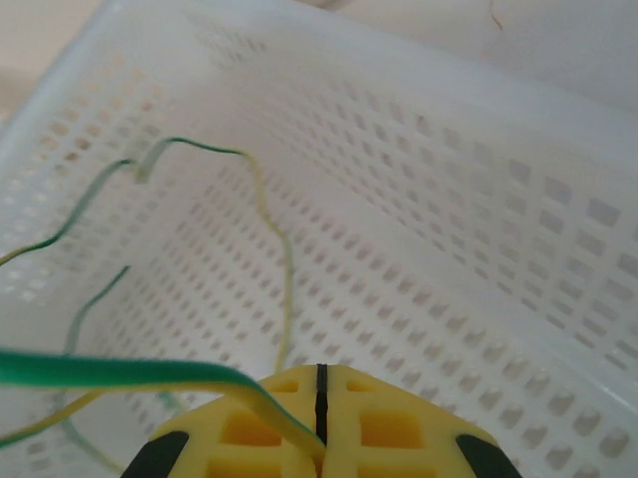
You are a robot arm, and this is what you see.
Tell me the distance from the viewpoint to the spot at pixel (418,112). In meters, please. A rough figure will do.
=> around 0.13 m
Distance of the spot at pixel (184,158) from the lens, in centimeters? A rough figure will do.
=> around 28 cm
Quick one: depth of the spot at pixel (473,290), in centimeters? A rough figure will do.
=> around 19 cm
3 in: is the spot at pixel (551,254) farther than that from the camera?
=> yes
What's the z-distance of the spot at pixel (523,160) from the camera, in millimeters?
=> around 110 mm
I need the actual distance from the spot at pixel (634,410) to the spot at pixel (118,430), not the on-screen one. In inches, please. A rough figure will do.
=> around 10 in
